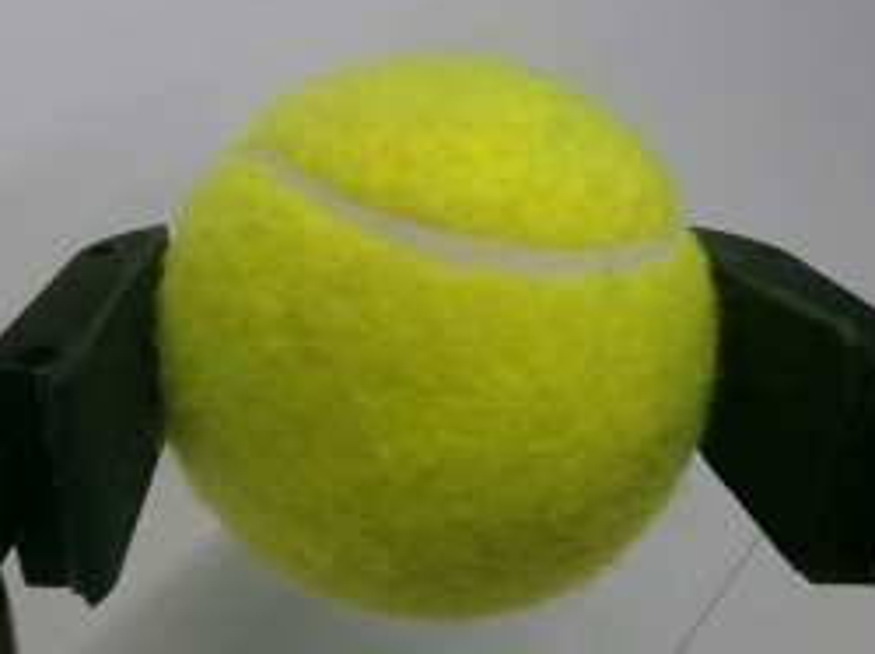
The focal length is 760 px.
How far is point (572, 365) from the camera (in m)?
0.079
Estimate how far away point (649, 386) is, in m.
0.084
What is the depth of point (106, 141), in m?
0.204
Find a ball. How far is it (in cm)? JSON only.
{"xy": [439, 337], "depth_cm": 7.7}
